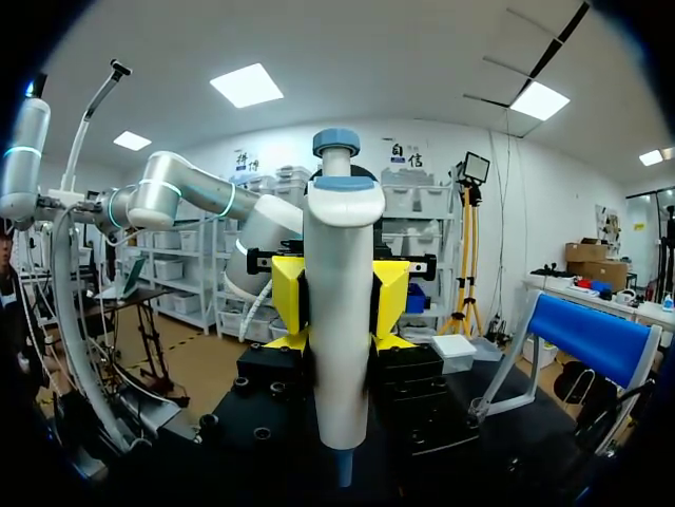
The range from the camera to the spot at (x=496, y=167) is 2.13 metres.
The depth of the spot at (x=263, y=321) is 1.95 metres.
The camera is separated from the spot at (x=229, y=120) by 2.28 metres.
